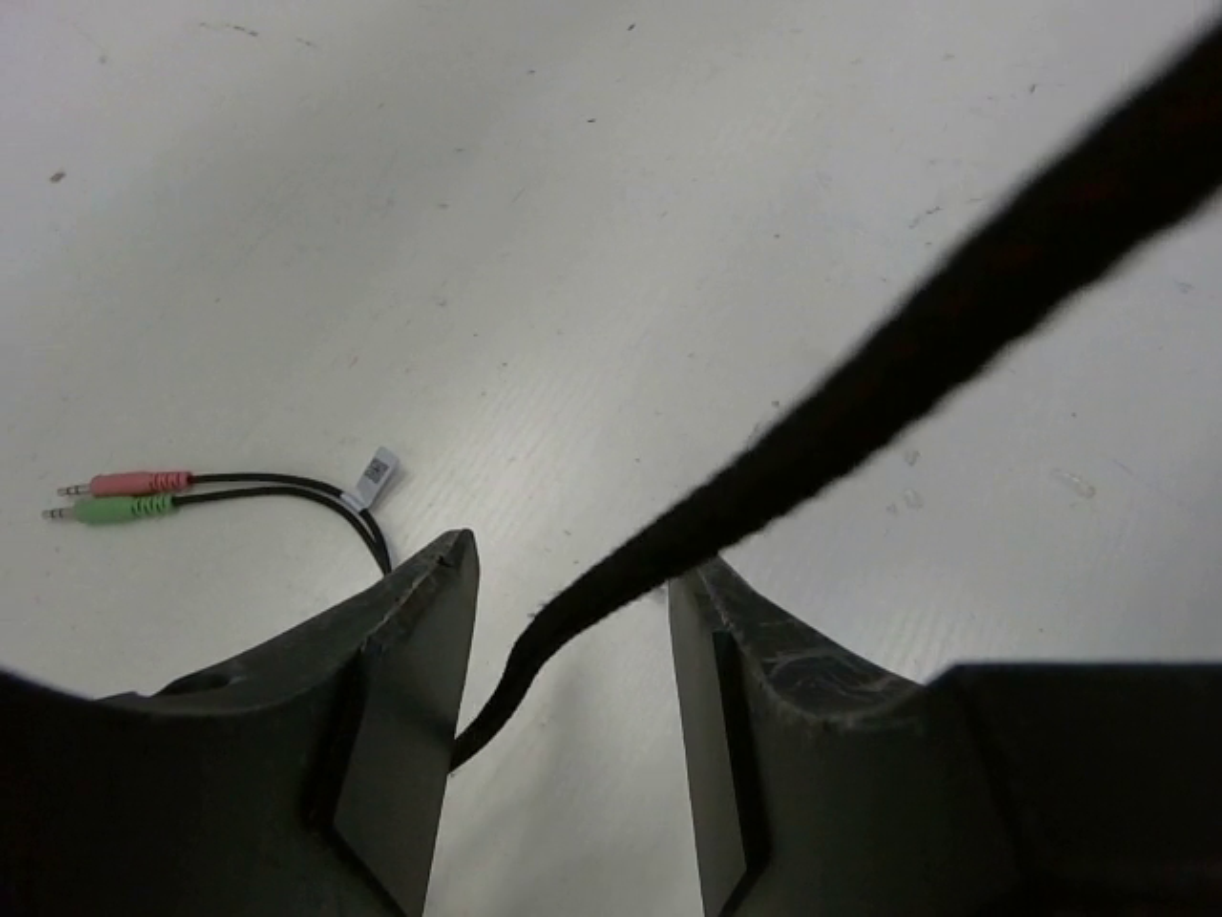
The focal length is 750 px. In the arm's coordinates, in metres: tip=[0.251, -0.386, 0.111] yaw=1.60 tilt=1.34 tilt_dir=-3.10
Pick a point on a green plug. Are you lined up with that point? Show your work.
Green plug: pixel (102, 511)
Spot straight below the gripper: (598, 651)
Gap right in the picture ≈ -0.176 m
Gap up in the picture ≈ 0.048 m
Picture right, in the arm's axes = (cos(yaw), sin(yaw)) = (cos(1.60), sin(1.60)) = (-0.029, 1.000)
Picture up, in the arm's axes = (-sin(yaw), cos(yaw)) = (-1.000, -0.029)
Move = gap right * picture right + gap up * picture up = -0.176 * (-0.029, 1.000) + 0.048 * (-1.000, -0.029) = (-0.043, -0.177) m
Target = tip + move = (0.251, -0.386) + (-0.043, -0.177) = (0.208, -0.563) m
Distance to move = sqrt((-0.043)^2 + (-0.177)^2) = 0.182 m
Lined up (within 0.02 m)? 0.182 >= 0.02, so no
